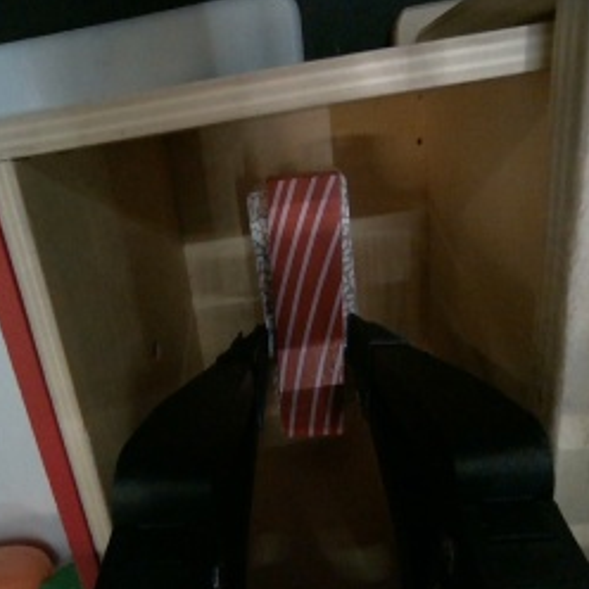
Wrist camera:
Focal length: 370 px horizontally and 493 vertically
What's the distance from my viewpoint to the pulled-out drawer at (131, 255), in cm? Roughly 11.6 centimetres.
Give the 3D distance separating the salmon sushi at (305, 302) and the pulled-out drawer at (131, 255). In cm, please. ~5.8 centimetres
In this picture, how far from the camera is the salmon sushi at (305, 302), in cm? Around 13.2 centimetres.
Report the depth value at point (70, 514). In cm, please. Depth: 9.1 centimetres.
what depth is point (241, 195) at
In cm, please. 15.4 centimetres or so.
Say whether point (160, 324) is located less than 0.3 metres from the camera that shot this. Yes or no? yes
